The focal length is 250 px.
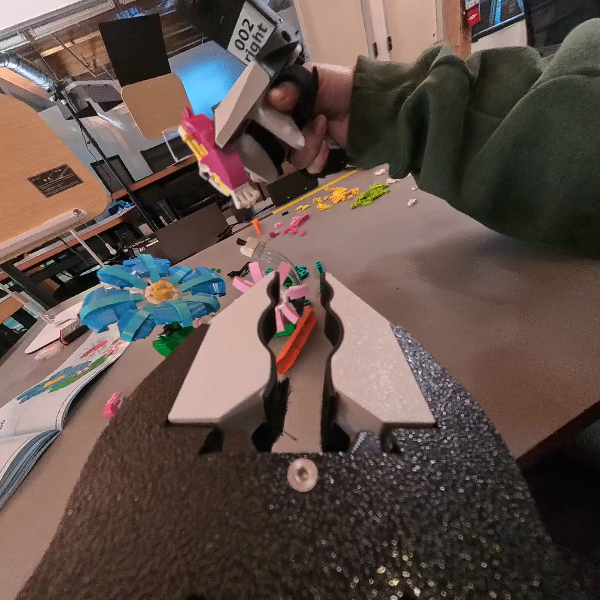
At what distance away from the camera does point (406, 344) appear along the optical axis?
0.086 meters

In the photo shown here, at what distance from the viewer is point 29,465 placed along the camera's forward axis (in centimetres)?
22.8

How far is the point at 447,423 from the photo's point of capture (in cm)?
6.3

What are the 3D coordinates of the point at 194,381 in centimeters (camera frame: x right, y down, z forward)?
(-3.1, 2.4, 7.3)

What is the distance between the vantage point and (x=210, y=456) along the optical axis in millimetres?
52

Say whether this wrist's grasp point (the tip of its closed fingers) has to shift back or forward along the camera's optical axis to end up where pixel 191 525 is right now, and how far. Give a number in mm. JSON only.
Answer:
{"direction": "back", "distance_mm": 109}

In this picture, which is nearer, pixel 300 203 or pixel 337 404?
pixel 337 404

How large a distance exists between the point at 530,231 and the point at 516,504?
0.228 meters

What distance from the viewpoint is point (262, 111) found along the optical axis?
0.570 ft

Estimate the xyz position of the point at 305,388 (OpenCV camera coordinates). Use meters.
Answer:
(0.004, 0.067, 0.191)

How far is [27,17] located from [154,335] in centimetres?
415.7

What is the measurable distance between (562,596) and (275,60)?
25.9 cm

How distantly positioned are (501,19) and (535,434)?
562.4 centimetres

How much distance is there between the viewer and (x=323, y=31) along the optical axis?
10.803ft

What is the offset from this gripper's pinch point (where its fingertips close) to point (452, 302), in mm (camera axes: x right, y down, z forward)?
(123, 17, 51)

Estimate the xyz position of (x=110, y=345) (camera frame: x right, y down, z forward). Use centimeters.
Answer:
(-27.5, 6.7, 36.6)

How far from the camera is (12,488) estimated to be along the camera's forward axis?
0.703 feet

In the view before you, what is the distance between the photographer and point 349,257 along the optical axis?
0.318 metres

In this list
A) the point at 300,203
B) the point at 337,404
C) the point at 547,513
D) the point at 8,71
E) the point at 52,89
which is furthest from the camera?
the point at 8,71

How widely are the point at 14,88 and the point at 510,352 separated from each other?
15.906ft

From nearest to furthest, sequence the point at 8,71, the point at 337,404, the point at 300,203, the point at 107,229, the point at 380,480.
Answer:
the point at 380,480, the point at 337,404, the point at 300,203, the point at 107,229, the point at 8,71

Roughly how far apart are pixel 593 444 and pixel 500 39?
4.825 m

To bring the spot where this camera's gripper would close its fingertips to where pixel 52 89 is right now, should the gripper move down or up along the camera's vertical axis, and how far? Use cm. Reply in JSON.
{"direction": "up", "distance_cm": 96.9}

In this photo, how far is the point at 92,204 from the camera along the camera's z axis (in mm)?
504

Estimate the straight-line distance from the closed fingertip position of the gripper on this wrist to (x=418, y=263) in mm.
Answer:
162

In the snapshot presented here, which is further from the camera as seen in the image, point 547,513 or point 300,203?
point 300,203

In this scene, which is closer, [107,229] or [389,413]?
[389,413]
